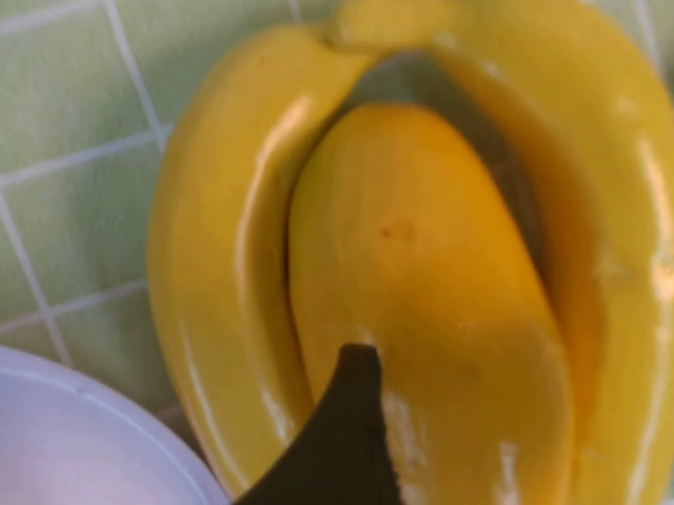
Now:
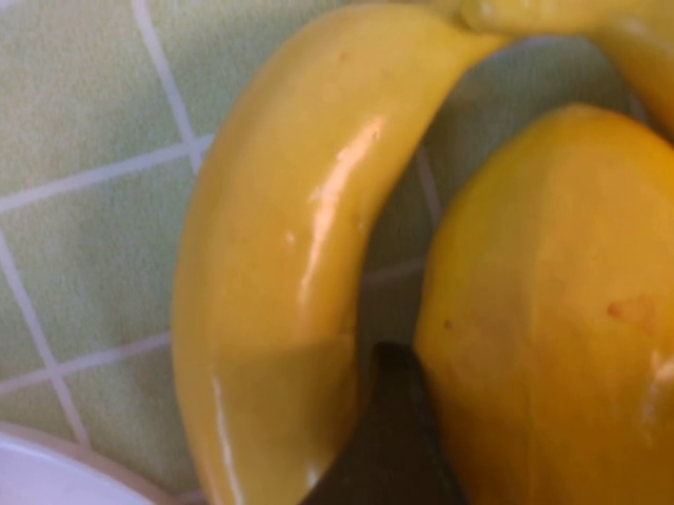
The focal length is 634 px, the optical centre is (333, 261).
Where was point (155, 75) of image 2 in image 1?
[129, 79]
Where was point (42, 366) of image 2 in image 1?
[37, 309]
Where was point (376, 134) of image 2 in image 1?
[289, 108]
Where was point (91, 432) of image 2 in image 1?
[76, 363]
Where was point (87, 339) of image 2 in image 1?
[74, 286]
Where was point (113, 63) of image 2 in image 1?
[96, 71]
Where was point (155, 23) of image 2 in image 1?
[129, 41]
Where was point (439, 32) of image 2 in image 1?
[330, 39]
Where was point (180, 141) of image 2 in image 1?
[149, 129]
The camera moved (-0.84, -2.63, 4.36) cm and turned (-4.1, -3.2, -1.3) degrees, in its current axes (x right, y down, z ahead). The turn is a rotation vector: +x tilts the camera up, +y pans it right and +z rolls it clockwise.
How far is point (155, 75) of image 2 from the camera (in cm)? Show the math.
Match in image 1: (129, 79)
Lens distortion: small
Corrected for the turn = (129, 79) rotated by (4.1, 3.2, 1.3) degrees = (168, 28)
Parallax in y = 28 - 75 = -47 px
Pixels from centre = 28 - 261 = -233 px
Depth = (focal length * move down - pixels from centre * move ahead) / parallax = (634 * (-2.63) - (-233) * 4.36) / (-47) = (-1667.42 - (-1015.88)) / (-47) = -651.54 / (-47) = 13.9 cm
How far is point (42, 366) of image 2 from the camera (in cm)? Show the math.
Match in image 1: (37, 309)
Lens distortion: small
Corrected for the turn = (37, 309) rotated by (4.1, 3.2, 1.3) degrees = (79, 257)
Parallax in y = 257 - 366 = -109 px
Pixels from centre = 257 - 261 = -4 px
Depth = (focal length * move down - pixels from centre * move ahead) / parallax = (634 * (-2.63) - (-4) * 4.36) / (-109) = (-1667.42 - (-17.44)) / (-109) = -1649.98 / (-109) = 15.1 cm
